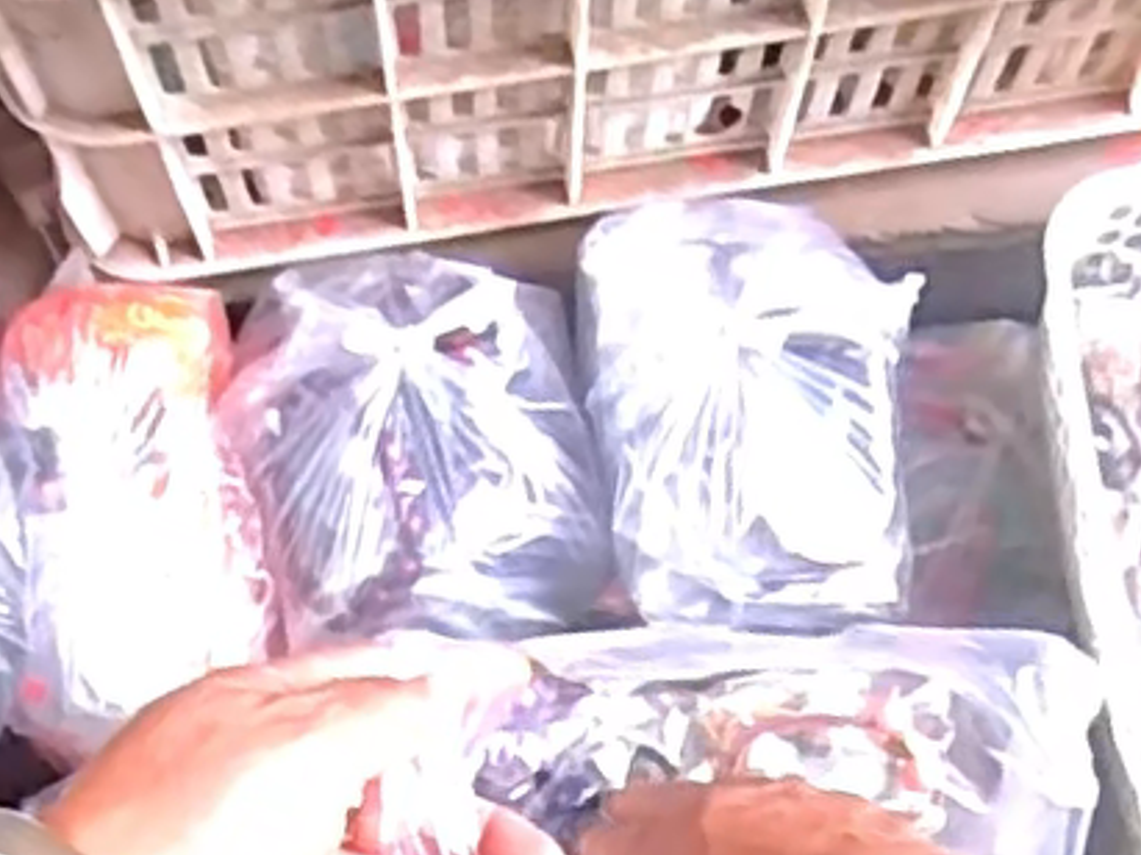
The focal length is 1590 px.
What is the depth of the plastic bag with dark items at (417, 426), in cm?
59.1
